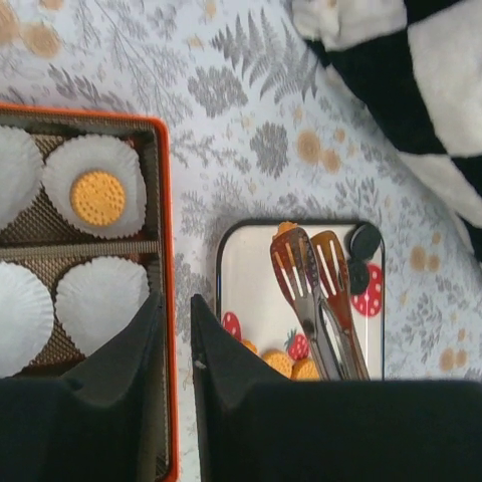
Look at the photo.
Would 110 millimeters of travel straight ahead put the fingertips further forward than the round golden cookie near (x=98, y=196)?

no

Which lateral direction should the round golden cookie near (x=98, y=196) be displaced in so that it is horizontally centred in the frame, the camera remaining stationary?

right

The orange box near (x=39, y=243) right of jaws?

no

